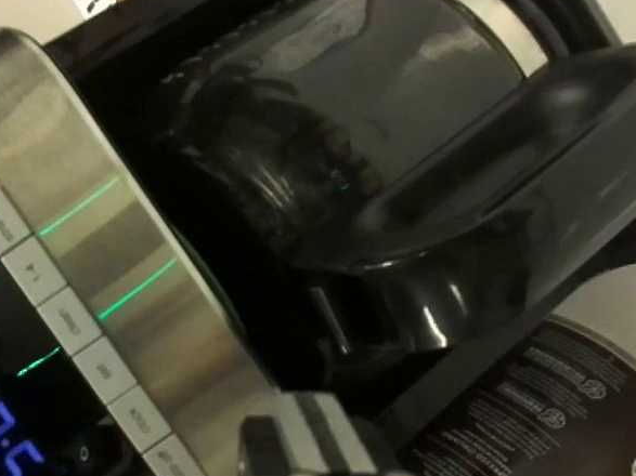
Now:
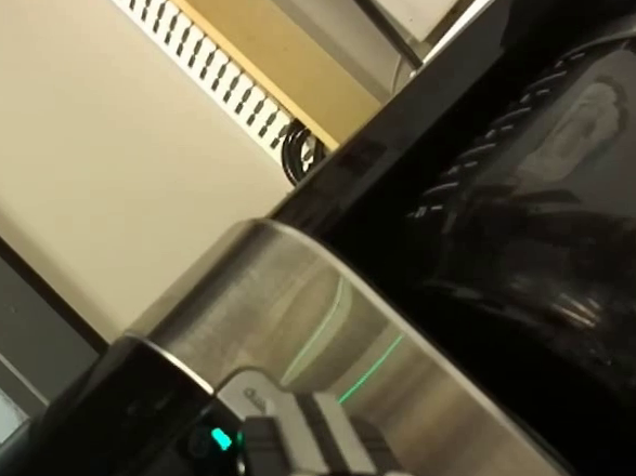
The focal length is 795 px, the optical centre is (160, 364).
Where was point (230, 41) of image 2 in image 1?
out of view
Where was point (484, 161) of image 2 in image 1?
[229, 45]
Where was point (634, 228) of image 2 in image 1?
[328, 125]
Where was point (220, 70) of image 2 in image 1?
out of view
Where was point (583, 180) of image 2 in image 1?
[308, 76]
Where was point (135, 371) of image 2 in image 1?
out of view
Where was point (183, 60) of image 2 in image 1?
out of view
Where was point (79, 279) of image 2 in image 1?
out of view
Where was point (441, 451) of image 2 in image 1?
[112, 248]
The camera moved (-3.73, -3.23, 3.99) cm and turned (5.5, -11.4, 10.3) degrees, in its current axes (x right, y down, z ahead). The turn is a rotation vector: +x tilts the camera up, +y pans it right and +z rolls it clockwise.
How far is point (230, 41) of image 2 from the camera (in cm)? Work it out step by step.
Same point in image 1: out of view, so can't triangulate
Estimated depth ≈ 58.3 cm
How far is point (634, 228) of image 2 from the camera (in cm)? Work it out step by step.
Same point in image 1: (328, 125)
Lens distortion: small
Corrected for the turn = (328, 125) rotated by (-5.5, 11.4, -10.3) degrees = (454, 153)
Disparity in x = 454 - 634 = -180 px
Pixels from centre = 454 - 160 = 294 px
Depth = (focal length · move right - pixels from centre · move ahead) / disparity = (795 · (-3.73) - 294 · 3.99) / (-180) = (-2965.35 - 1173.06) / (-180) = -4138.41 / (-180) = 23.0 cm
